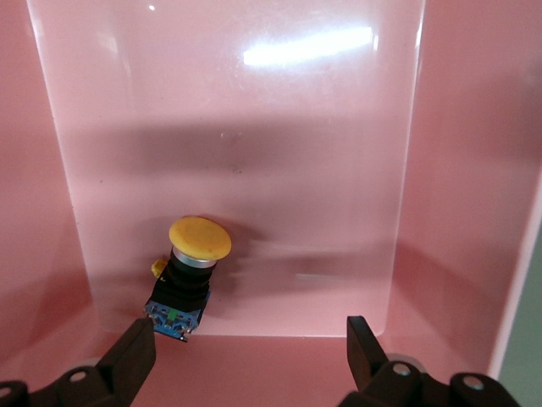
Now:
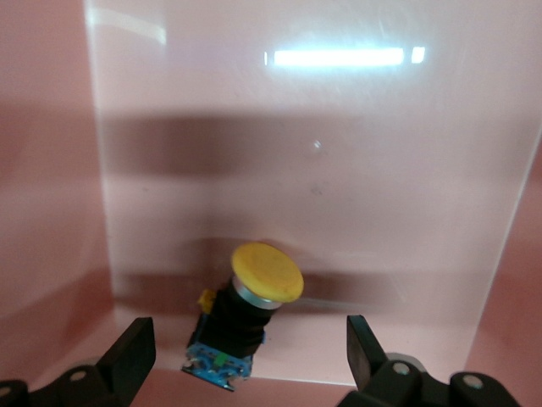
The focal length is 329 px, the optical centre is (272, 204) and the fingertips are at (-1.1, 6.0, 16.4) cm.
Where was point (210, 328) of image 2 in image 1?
[159, 289]
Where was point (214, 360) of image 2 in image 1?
[167, 316]
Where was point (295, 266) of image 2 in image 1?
[224, 231]
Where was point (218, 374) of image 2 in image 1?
[173, 327]
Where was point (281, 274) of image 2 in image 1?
[211, 239]
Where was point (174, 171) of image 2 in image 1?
[122, 170]
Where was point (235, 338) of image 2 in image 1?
[180, 296]
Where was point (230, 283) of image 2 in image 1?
[172, 251]
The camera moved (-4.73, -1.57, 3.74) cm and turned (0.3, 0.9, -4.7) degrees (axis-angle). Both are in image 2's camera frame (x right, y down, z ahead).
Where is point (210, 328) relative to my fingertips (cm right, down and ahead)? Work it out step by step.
In image 1: (159, 289)
Lens distortion: small
Without the rotation = (159, 289) rotated by (-0.3, -0.9, 4.7) degrees = (146, 281)
Shift in x = 146 - 210 = -64 px
Pixels from centre = 146 - 272 = -126 px
Depth = (focal length · move right - pixels from centre · move ahead) / shift = (329 · (-4.73) - (-126) · 3.74) / (-64) = (-1556.17 - (-471.24)) / (-64) = -1084.93 / (-64) = 17.0 cm
Right of the camera = (x - centre x) · depth / focal length = (210 - 272) · 17.0 / 329 = -3.2 cm
Down from the camera = (y - centre y) · depth / focal length = (328 - 204) · 17.0 / 329 = 6.4 cm
Offset = (right, down, depth) - fingertips = (-3.2, 6.4, 17.0) - (-1.1, 6.0, 16.4) = (-2.1, 0.4, 0.6) cm
Between the fingers? maybe
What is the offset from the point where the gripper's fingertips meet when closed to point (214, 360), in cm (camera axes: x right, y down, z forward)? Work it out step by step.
In image 1: (167, 316)
Lens distortion: small
Without the rotation = (167, 316) rotated by (-0.3, -0.9, 4.7) degrees = (152, 309)
Shift in x = 152 - 214 = -62 px
Pixels from centre = 152 - 272 = -120 px
Depth = (focal length · move right - pixels from centre · move ahead) / shift = (329 · (-4.73) - (-120) · 3.74) / (-62) = (-1556.17 - (-448.8)) / (-62) = -1107.37 / (-62) = 17.9 cm
Right of the camera = (x - centre x) · depth / focal length = (214 - 272) · 17.9 / 329 = -3.2 cm
Down from the camera = (y - centre y) · depth / focal length = (360 - 204) · 17.9 / 329 = 8.5 cm
Offset = (right, down, depth) - fingertips = (-3.2, 8.5, 17.9) - (-1.1, 6.0, 16.4) = (-2.1, 2.5, 1.5) cm
Between the fingers? no
